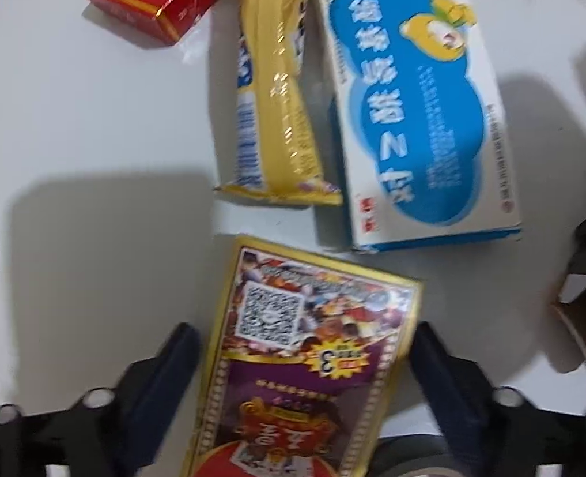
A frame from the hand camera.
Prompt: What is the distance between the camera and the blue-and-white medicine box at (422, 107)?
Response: 10.0 cm

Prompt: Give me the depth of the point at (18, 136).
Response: 12.5 cm

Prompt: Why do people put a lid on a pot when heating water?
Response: A lid keeps heat in, so the water boils sooner.

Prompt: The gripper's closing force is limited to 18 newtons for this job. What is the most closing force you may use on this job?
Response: 18 newtons at most

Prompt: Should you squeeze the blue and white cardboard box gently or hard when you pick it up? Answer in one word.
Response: Gently

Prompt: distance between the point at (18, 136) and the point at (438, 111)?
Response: 17.8 cm

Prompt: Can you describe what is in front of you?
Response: I see several packaged items on a pale surface, including a blue and white box, a narrow yellow wrapper and a purple pack with a gold border. Part of a red package shows at the top, and dark objects are partly visible at the right edge. My two dark gripper fingers are on either side of the purple pack.

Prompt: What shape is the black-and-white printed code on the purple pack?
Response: The printed code is square.

